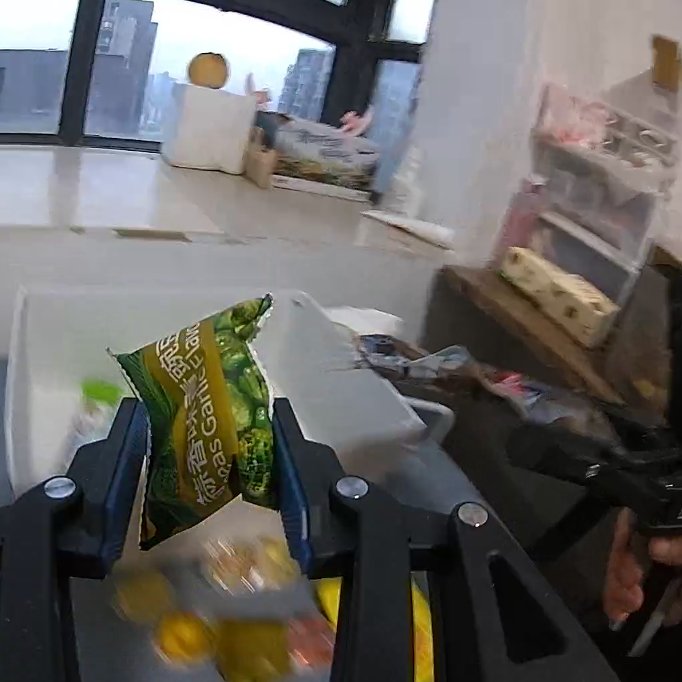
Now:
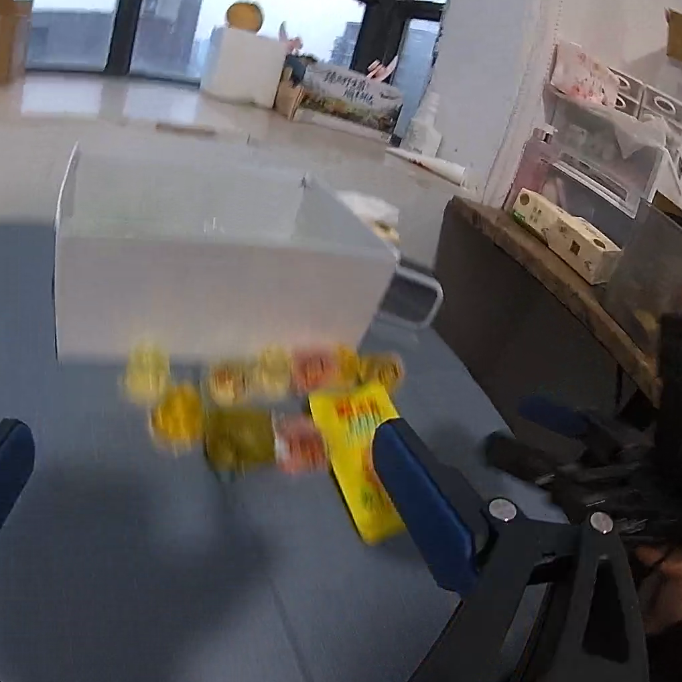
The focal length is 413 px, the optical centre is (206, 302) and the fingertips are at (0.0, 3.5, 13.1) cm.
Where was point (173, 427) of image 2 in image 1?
[180, 648]
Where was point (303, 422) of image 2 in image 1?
[317, 624]
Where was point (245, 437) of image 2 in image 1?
[261, 665]
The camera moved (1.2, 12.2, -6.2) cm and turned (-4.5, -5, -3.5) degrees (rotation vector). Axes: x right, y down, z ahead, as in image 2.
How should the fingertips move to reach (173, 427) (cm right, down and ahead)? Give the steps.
Match in image 1: (180, 648)
Lens distortion: too large to triangulate
Depth by eye ≈ 27.9 cm
Right of the camera ≈ -2.3 cm
Down from the camera ≈ 8.7 cm
Offset = (right, down, depth) − fingertips = (-2.3, 8.7, 27.9) − (0.0, 3.5, 13.1) = (-2.3, 5.2, 14.8) cm
If I closed now, would that point be between the fingertips? no
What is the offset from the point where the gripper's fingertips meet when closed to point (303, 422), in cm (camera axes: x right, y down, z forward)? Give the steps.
Match in image 1: (317, 624)
Lens distortion: too large to triangulate
Depth by eye ≈ 28.2 cm
Right of the camera ≈ 7.0 cm
Down from the camera ≈ 8.6 cm
Offset = (right, down, depth) − fingertips = (7.0, 8.6, 28.2) − (0.0, 3.5, 13.1) = (7.0, 5.1, 15.1) cm
If I closed now, would that point be between the fingertips? no
